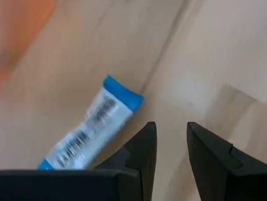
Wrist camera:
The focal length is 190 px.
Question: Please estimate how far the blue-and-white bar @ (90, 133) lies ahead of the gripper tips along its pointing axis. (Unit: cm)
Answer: Approximately 2.9 cm.

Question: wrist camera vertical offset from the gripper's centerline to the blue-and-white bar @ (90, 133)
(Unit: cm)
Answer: Down: 2.0 cm.

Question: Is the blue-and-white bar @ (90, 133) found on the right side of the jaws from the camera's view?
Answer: No.

